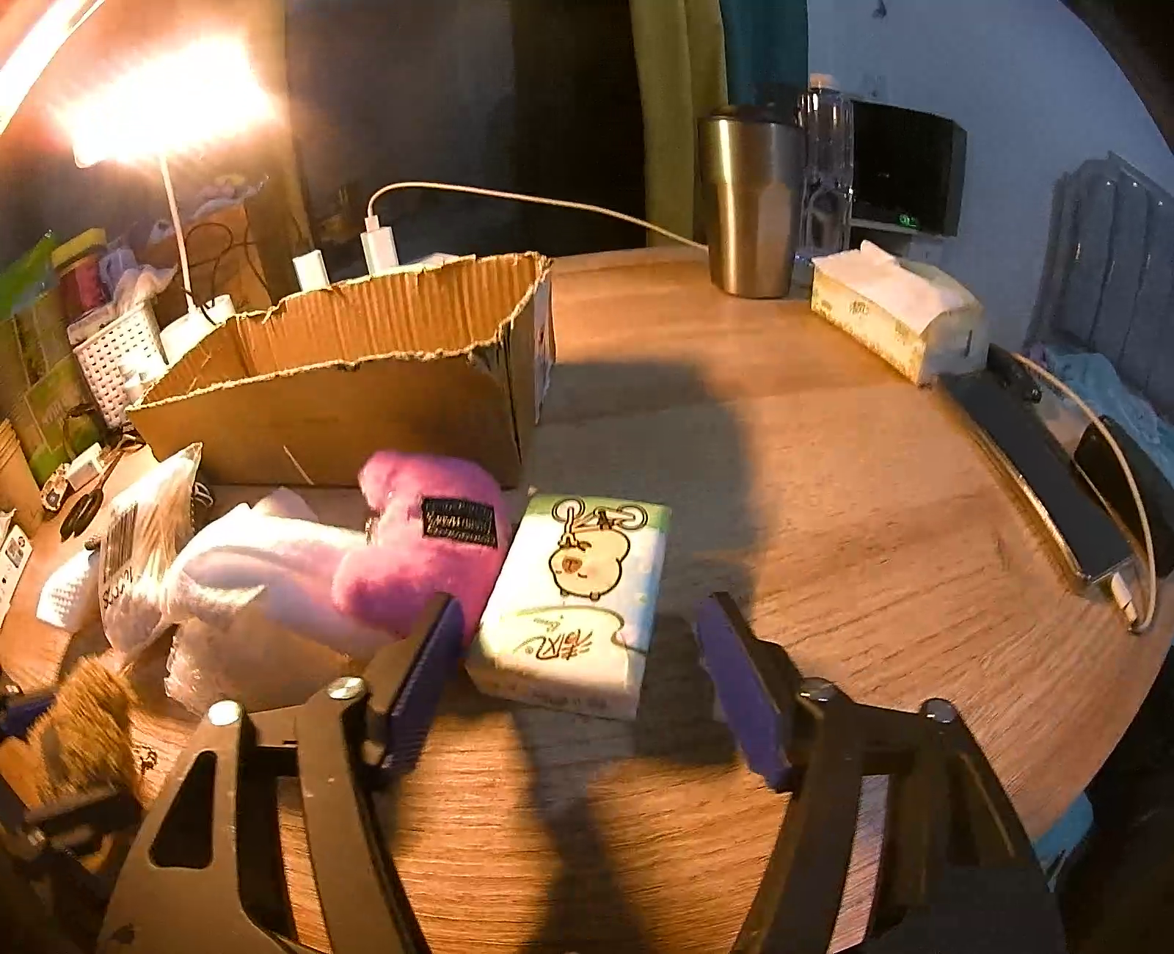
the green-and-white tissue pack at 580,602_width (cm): 4
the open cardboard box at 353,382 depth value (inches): 6
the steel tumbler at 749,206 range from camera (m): 0.28
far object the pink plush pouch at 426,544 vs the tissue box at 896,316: tissue box
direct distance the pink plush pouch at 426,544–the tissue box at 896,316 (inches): 11
